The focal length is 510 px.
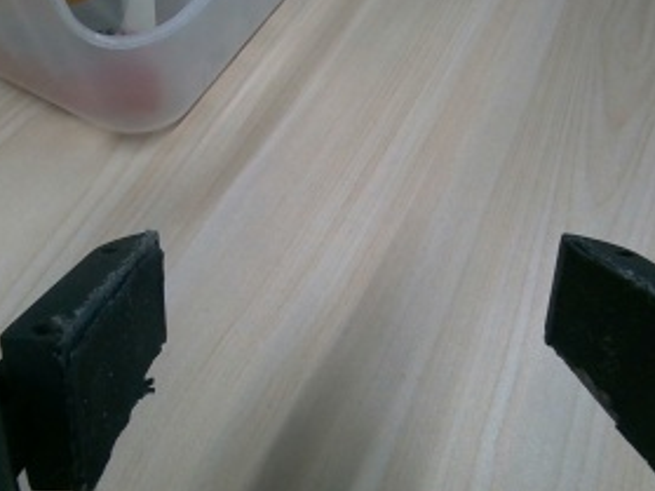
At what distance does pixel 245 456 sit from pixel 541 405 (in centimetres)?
8.9

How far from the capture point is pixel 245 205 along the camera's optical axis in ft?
0.565

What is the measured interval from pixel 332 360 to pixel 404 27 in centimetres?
15.1

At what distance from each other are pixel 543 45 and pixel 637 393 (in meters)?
0.197

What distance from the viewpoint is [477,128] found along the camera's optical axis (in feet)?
0.662

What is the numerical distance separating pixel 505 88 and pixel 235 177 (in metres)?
0.121

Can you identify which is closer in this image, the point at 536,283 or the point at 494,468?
the point at 494,468

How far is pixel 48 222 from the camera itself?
0.159 metres

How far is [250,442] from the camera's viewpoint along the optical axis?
141 millimetres

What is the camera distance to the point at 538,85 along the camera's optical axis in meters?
0.217

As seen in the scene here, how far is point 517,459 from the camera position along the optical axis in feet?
0.489

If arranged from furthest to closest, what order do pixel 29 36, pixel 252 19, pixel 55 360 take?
pixel 252 19 > pixel 29 36 > pixel 55 360

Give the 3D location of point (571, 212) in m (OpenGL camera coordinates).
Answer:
(0.090, 0.012, -0.191)

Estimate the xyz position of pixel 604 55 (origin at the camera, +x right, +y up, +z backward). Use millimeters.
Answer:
(126, 87, -232)

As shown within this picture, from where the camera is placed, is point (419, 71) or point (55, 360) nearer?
point (55, 360)

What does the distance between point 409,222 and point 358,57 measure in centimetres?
7.8

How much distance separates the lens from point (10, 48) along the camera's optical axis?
14.8 centimetres

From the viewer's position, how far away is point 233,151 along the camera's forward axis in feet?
0.593

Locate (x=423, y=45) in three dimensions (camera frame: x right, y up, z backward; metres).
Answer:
(0.041, 0.086, -0.218)

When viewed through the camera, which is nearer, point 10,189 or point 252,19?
point 10,189

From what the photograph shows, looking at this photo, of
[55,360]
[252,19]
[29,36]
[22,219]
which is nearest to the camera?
[55,360]

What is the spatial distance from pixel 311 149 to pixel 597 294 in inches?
4.80

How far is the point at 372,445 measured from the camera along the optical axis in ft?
0.476
